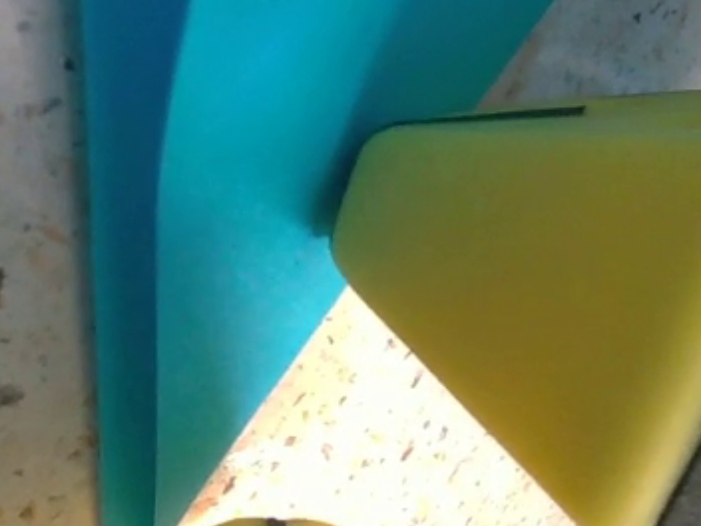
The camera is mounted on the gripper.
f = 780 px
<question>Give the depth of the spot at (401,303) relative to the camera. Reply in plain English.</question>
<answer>It's about 7.5 centimetres away.</answer>
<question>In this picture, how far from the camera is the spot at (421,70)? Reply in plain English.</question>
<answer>About 8.6 centimetres from the camera.</answer>
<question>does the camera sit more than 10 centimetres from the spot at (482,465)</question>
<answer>yes</answer>
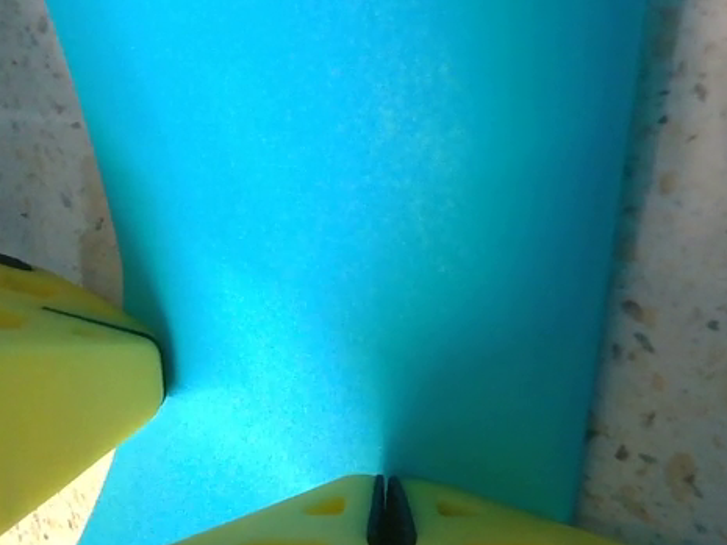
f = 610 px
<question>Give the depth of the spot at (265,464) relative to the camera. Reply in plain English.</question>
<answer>It's about 11.0 centimetres away.</answer>
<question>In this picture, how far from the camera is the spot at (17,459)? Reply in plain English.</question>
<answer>About 9.6 centimetres from the camera.</answer>
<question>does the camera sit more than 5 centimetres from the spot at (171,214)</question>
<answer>yes</answer>
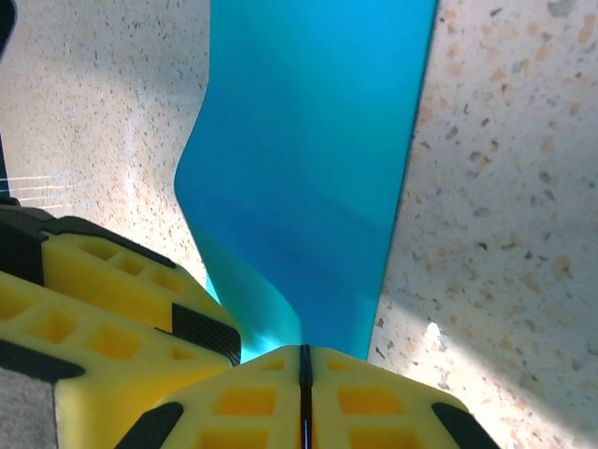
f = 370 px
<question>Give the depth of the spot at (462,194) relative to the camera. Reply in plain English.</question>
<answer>It's about 9.0 centimetres away.</answer>
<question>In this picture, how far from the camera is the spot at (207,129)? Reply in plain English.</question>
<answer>About 15.9 centimetres from the camera.</answer>
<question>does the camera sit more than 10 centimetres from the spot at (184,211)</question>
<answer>yes</answer>
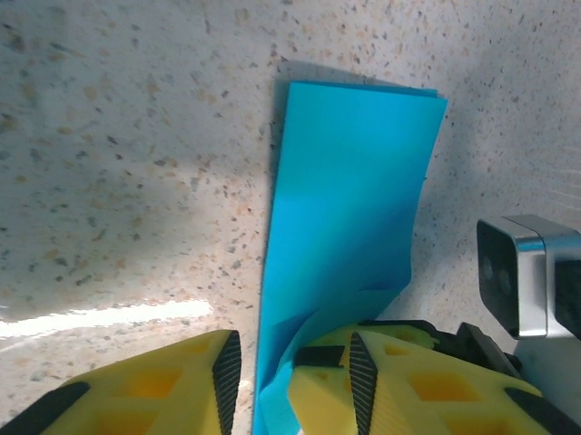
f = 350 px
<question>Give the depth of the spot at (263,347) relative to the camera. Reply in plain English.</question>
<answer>It's about 14.9 centimetres away.</answer>
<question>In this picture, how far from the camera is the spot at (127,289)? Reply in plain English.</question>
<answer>About 10.4 centimetres from the camera.</answer>
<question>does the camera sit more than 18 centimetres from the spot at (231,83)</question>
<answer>no</answer>
